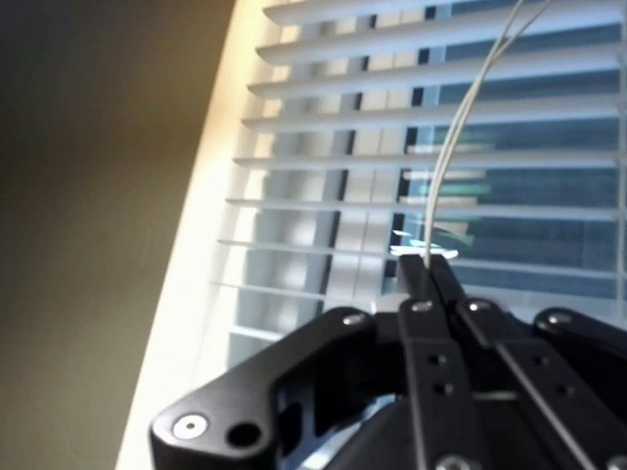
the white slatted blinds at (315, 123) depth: 300 mm
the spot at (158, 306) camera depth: 273 mm
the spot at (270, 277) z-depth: 277 mm
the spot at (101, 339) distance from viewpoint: 301 mm
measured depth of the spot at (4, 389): 327 mm
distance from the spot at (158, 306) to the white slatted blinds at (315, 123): 143 mm
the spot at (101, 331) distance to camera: 303 mm
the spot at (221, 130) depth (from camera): 293 mm
